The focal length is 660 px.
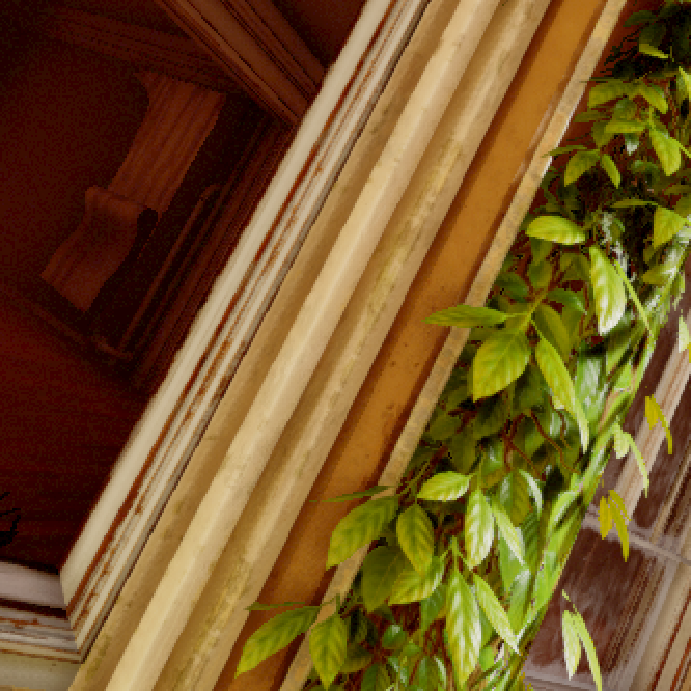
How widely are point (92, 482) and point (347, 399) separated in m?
3.00

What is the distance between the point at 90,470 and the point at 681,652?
3173mm

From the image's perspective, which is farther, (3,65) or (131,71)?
(3,65)

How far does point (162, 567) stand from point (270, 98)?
5.69m

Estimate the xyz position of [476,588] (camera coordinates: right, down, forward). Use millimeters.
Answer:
(250, 446, 1341)

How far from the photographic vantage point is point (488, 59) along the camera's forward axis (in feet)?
4.67

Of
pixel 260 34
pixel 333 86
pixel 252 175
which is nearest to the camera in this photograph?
pixel 333 86

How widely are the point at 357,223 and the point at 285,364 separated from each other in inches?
13.1

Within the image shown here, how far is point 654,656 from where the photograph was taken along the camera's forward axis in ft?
8.90

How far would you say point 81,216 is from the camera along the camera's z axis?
26.5 ft

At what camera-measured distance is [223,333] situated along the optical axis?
150 centimetres

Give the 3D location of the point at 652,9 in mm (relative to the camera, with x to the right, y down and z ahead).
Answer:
(739, -807, 1464)

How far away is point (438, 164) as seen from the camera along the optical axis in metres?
1.42

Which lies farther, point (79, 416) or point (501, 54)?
point (79, 416)

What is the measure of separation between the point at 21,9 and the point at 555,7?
10.3 meters

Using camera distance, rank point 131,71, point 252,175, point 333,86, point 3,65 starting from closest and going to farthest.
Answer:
point 333,86, point 252,175, point 131,71, point 3,65

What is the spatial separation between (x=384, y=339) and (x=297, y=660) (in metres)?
0.64

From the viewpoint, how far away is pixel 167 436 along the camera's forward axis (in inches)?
59.0

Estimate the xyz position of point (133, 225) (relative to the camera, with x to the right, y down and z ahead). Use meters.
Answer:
(-2.35, -1.38, 7.36)

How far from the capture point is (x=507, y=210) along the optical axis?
140 cm

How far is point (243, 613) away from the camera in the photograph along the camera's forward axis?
4.73 ft

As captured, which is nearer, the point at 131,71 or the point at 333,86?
the point at 333,86

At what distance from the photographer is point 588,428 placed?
1362 mm
